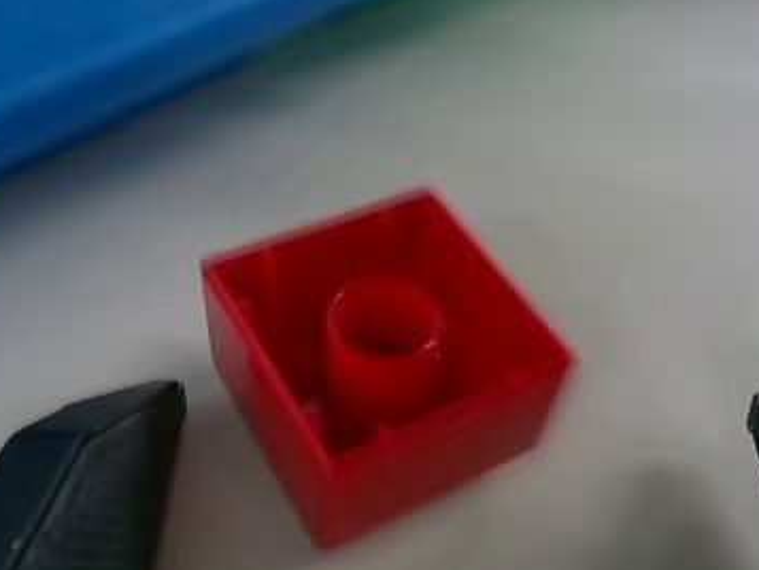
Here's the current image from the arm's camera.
estimated width of the red block at (385, 362): 3.5cm
the red block at (385, 362) distance from lens: 8.9cm
